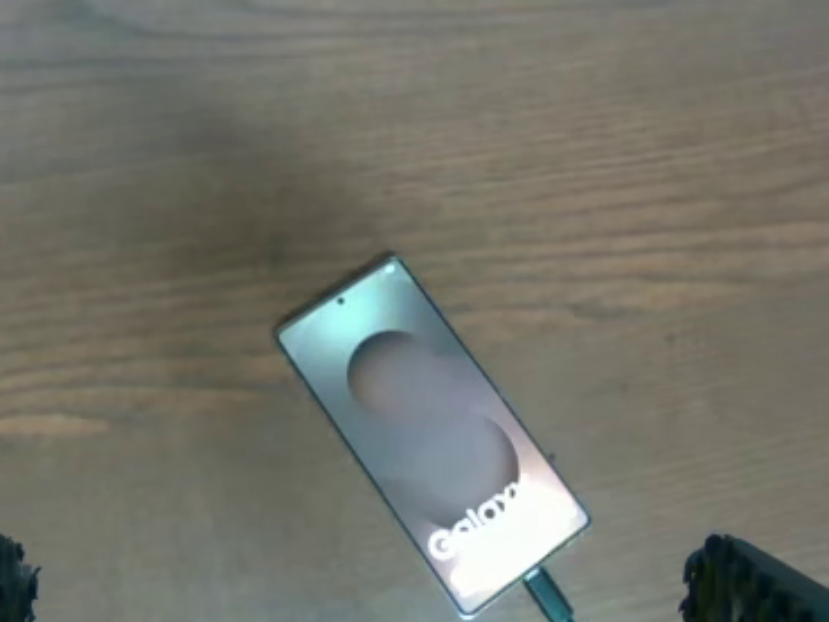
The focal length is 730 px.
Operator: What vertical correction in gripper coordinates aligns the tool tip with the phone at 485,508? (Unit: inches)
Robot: The TCP, moving up or down in gripper coordinates to center on the phone at 485,508, needs to go 6.2 in down.
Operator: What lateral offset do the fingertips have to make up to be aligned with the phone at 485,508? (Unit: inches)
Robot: For the phone at 485,508: 2.3 in to the right.
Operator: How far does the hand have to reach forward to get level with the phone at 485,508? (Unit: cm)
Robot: Something like 19.9 cm.
